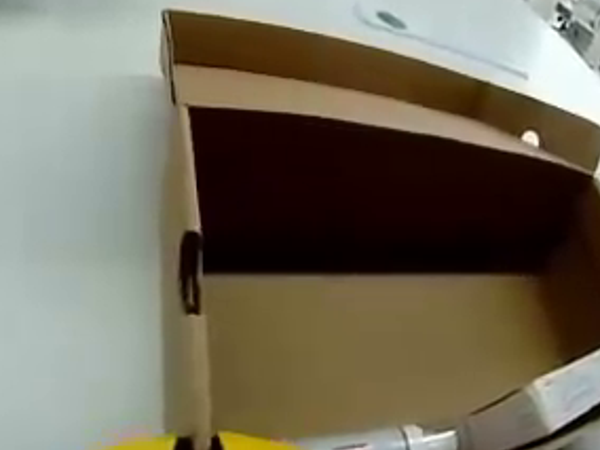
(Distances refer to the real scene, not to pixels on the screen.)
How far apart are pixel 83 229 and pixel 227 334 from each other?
9.7 cm

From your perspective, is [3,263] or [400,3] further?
[400,3]

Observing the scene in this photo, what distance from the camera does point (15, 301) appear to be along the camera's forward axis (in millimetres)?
184

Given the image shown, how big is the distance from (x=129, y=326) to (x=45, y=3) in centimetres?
34.4

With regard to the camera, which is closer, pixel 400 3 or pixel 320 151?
pixel 320 151

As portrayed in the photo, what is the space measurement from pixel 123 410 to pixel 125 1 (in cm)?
37.9

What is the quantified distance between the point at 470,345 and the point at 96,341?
0.704 feet

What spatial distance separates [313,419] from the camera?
0.653 ft

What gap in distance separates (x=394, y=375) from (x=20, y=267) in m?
0.20

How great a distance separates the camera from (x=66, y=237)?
0.21 metres

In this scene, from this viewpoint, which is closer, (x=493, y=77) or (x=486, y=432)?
(x=486, y=432)

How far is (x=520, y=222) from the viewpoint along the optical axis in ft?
0.96

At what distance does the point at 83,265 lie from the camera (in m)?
0.21

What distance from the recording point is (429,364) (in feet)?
0.79

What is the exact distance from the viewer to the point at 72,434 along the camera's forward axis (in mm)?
160

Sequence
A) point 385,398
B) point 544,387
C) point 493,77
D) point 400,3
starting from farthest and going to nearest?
point 400,3 > point 493,77 > point 385,398 > point 544,387

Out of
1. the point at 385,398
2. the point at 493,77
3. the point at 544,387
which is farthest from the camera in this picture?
the point at 493,77

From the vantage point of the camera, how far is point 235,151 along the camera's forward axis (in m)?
0.19

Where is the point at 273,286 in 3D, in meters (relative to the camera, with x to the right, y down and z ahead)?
(-0.014, 0.032, 0.236)

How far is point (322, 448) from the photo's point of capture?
169 millimetres

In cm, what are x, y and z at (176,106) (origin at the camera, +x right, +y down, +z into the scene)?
(-4.7, -4.7, 16.6)

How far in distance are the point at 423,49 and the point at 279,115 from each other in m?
0.40

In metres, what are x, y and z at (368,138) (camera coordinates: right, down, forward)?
(0.032, -0.039, 0.202)
